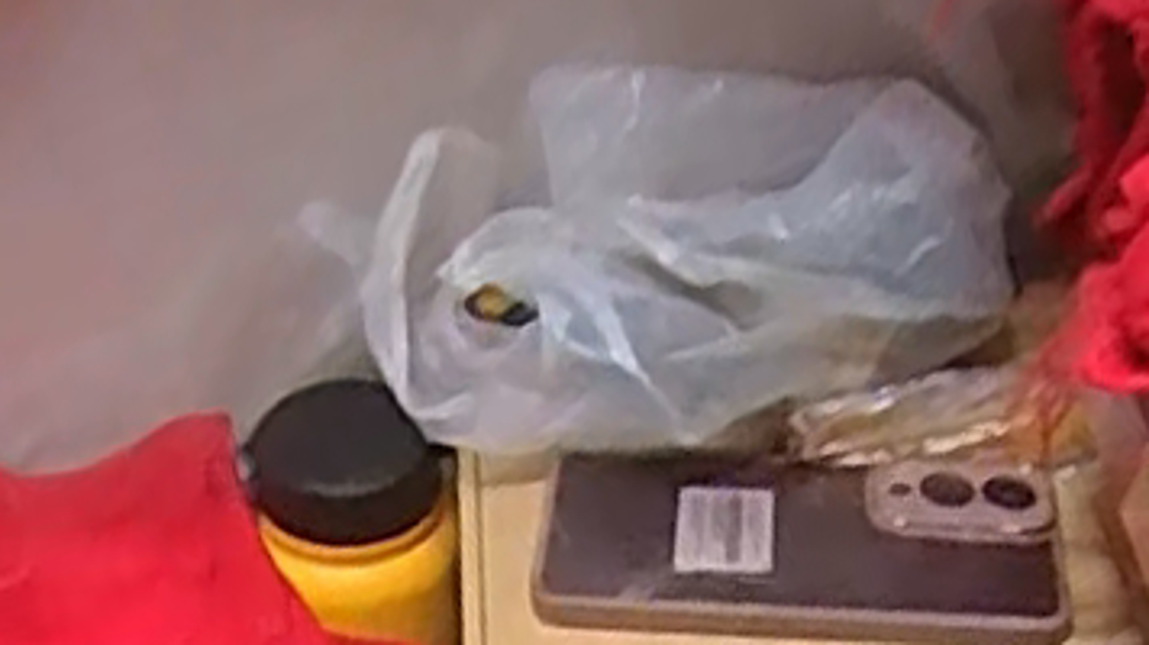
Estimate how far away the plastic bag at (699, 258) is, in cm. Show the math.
Edge pixels: (304, 219), (1010, 198)
Physical size: about 22.8 cm
Size in the image = sqrt((1010 - 304)^2 + (219 - 198)^2) = 706 px
Focal length: about 1960 px
Depth = focal length * physical size / size in the image = 1960 * 22.8 / 706 = 63.3 cm
